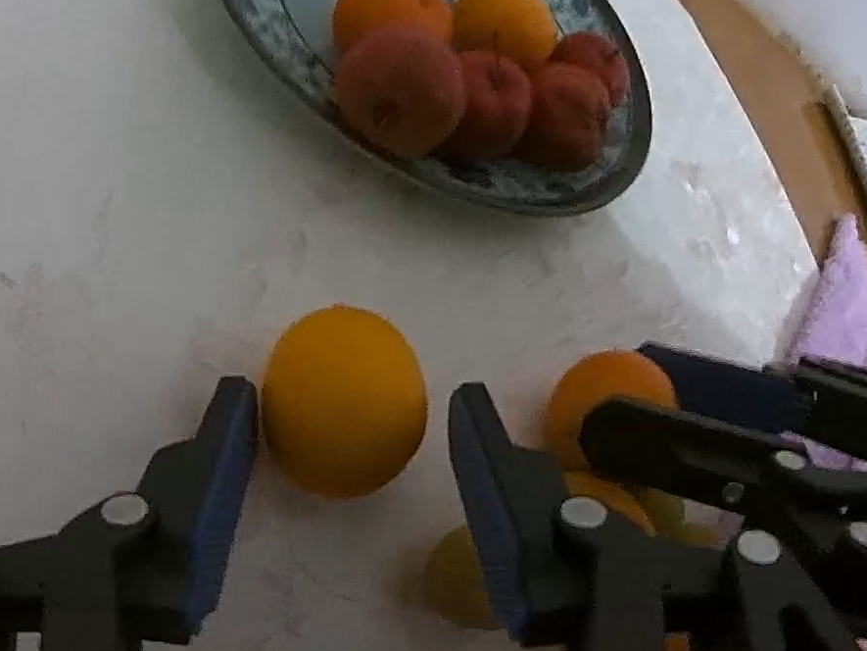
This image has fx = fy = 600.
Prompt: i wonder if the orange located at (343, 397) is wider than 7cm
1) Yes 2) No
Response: 2) No

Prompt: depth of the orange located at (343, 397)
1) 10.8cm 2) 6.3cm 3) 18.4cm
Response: 1) 10.8cm

